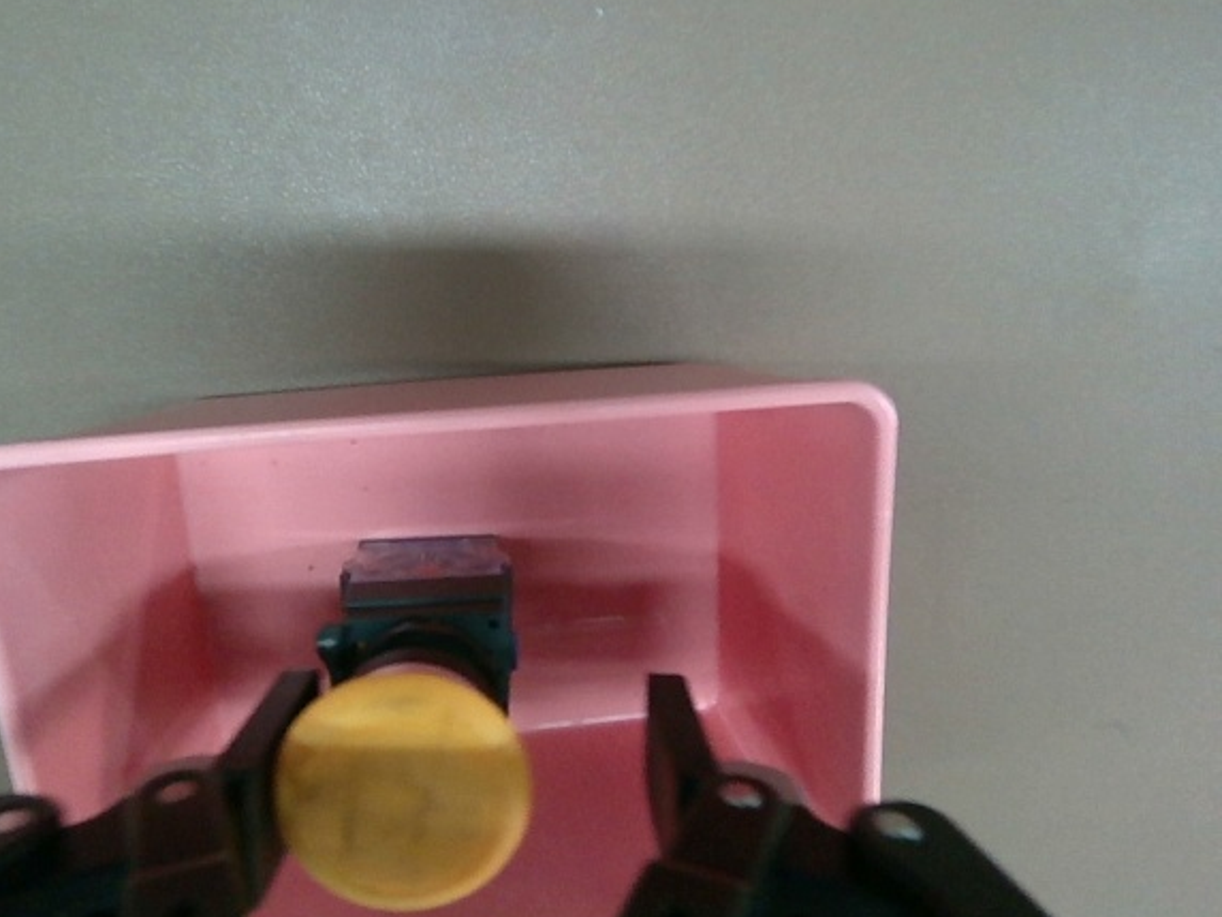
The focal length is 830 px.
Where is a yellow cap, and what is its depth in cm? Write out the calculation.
Location: (402, 768)
Edges: (276, 791), (530, 791)
Span in the image = 530 − 276 = 254 px
True span ≈ 3.8 cm
Depth = focal length × true span ÷ span in the image = 830 × 3.8 ÷ 254 = 12.4 cm
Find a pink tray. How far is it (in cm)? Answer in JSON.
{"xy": [688, 516], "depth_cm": 20.8}
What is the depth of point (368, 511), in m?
0.198
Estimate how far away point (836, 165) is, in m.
0.195
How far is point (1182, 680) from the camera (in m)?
0.236
